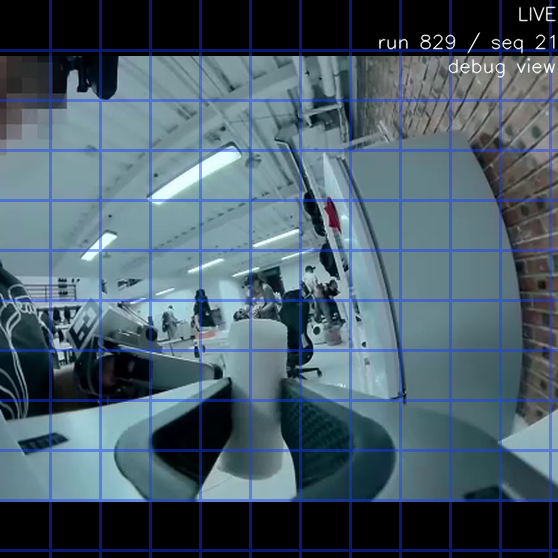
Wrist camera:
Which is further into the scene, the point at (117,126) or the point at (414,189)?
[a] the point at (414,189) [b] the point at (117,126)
[b] the point at (117,126)

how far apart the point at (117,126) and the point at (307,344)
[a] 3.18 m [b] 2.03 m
[a] 3.18 m

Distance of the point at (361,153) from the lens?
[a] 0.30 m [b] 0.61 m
[b] 0.61 m

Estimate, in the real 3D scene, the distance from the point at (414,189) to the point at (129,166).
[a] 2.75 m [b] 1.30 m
[a] 2.75 m

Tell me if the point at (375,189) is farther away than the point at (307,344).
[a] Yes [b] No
[b] No

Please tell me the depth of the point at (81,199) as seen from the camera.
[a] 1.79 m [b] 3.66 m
[a] 1.79 m

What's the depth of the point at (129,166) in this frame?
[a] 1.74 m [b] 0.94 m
[a] 1.74 m

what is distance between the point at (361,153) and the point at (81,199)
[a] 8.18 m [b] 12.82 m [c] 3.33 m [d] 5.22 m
[c] 3.33 m

